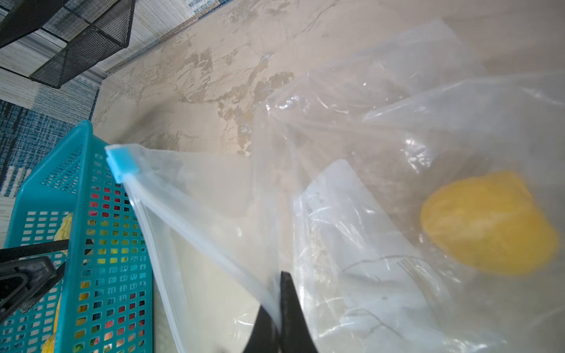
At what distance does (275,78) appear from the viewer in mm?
264

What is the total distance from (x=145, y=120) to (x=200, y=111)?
169 millimetres

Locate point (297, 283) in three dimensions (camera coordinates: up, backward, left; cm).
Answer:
(-10.3, -20.1, -1.8)

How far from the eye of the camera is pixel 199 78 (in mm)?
350

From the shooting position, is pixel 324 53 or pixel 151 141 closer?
pixel 324 53

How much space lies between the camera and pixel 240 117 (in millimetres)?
280

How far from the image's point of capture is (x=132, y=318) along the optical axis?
0.244 metres

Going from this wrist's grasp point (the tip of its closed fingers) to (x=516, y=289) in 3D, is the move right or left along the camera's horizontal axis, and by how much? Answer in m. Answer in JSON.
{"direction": "right", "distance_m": 0.146}

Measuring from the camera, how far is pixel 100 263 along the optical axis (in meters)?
0.230

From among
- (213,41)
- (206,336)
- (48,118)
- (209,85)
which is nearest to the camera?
(206,336)

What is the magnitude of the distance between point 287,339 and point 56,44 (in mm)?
797

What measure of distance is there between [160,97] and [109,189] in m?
0.209

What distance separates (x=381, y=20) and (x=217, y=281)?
32.9 cm

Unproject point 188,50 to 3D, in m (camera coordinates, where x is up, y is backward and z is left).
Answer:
(0.226, -0.390, 0.178)

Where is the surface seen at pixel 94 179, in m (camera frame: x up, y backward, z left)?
(-0.007, -0.258, 0.239)

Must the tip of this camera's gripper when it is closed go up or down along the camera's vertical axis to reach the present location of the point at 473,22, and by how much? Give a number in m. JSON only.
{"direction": "up", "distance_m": 0.172}

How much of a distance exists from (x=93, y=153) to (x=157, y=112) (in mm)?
153

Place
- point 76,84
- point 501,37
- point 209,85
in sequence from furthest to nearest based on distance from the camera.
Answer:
point 76,84 → point 209,85 → point 501,37

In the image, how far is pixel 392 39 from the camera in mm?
200

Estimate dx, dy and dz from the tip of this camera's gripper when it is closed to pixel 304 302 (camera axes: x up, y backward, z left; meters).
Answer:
(-0.066, -0.099, -0.026)

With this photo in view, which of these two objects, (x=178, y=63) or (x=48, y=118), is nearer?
(x=178, y=63)

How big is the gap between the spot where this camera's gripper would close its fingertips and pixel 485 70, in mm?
219

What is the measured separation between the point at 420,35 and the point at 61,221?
58.8 centimetres

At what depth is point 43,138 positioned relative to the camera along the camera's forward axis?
20.94 inches

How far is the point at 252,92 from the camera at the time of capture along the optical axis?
0.915 ft

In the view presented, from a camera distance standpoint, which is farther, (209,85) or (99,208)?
(209,85)

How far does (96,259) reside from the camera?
0.741 ft
